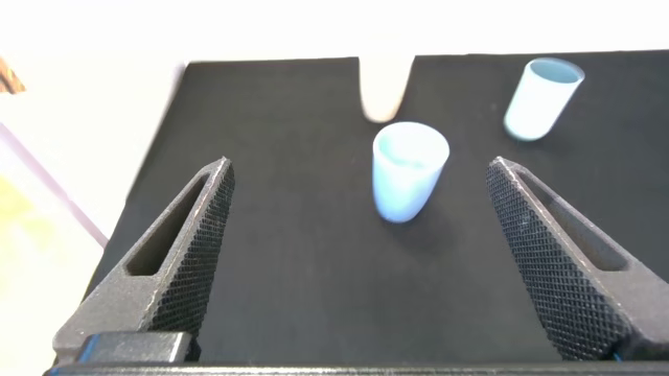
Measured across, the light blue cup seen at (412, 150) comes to 7 centimeters.
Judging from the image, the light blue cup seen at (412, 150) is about 11 centimeters long.
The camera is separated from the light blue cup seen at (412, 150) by 39 centimeters.
